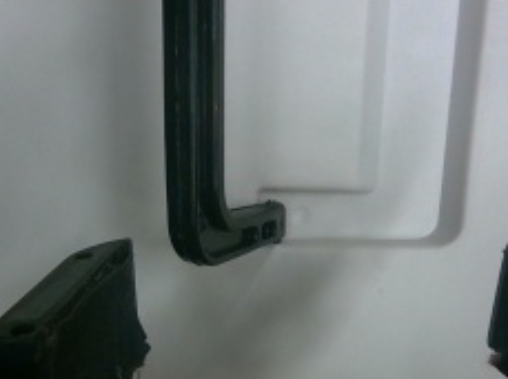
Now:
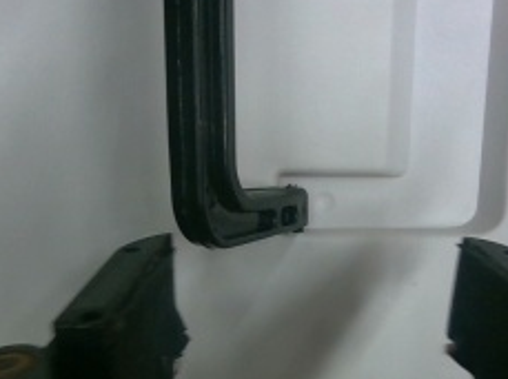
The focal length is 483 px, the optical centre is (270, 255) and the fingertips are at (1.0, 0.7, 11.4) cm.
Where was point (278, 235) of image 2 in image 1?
[259, 248]
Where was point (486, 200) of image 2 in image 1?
[446, 215]
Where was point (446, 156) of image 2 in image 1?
[411, 174]
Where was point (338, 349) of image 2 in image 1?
[309, 348]
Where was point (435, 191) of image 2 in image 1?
[401, 206]
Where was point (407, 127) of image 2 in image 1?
[376, 148]
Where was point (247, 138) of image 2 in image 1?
[232, 156]
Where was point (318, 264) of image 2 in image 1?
[294, 273]
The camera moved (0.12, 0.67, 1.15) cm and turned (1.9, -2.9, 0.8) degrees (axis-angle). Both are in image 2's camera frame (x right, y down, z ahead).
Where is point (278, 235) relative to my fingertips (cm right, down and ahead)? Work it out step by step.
In image 1: (259, 248)
Lens distortion: small
Corrected for the turn = (259, 248) rotated by (-1.9, 2.9, -0.8) degrees = (283, 264)
Parallax in y = 264 - 235 = 29 px
Pixels from centre = 264 - 255 = 9 px
Depth = (focal length * move down - pixels from centre * move ahead) / parallax = (483 * 0.67 - 9 * 1.15) / 29 = (323.61 - 10.35) / 29 = 313.26 / 29 = 10.8 cm
Right of the camera = (x - centre x) * depth / focal length = (278 - 270) * 10.8 / 483 = 0.2 cm
Down from the camera = (y - centre y) * depth / focal length = (235 - 255) * 10.8 / 483 = -0.4 cm
Offset = (right, down, depth) - fingertips = (0.2, -0.4, 10.8) - (1.0, 0.7, 11.4) = (-0.8, -1.1, -0.6) cm
Would the fingertips close on that exact spot? maybe
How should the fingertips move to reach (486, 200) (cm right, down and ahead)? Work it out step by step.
In image 1: (446, 215)
Lens distortion: small
Corrected for the turn = (446, 215) rotated by (-1.9, 2.9, -0.8) degrees = (473, 228)
Parallax in y = 228 - 200 = 28 px
Pixels from centre = 228 - 255 = -27 px
Depth = (focal length * move down - pixels from centre * move ahead) / parallax = (483 * 0.67 - (-27) * 1.15) / 28 = (323.61 - (-31.05)) / 28 = 354.66 / 28 = 12.7 cm
Right of the camera = (x - centre x) * depth / focal length = (486 - 270) * 12.7 / 483 = 5.7 cm
Down from the camera = (y - centre y) * depth / focal length = (200 - 255) * 12.7 / 483 = -1.4 cm
Offset = (right, down, depth) - fingertips = (5.7, -1.4, 12.7) - (1.0, 0.7, 11.4) = (4.7, -2.1, 1.3) cm
Would the fingertips close on that exact spot? no
